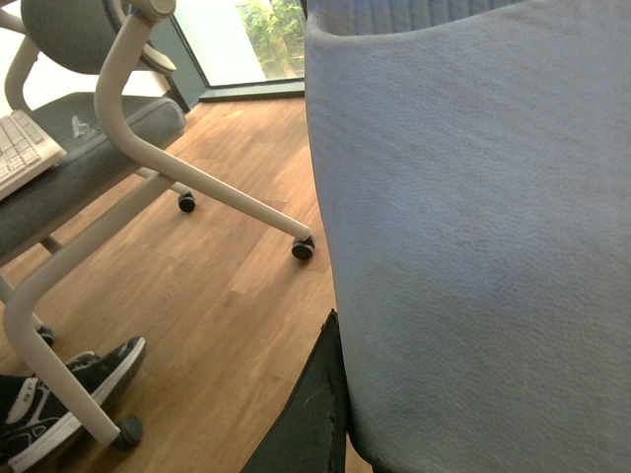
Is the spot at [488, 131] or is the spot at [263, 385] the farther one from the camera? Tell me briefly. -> Looks like the spot at [263, 385].
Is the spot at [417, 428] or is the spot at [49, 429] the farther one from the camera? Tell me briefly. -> Looks like the spot at [49, 429].
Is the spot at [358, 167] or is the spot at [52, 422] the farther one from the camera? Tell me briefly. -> Looks like the spot at [52, 422].
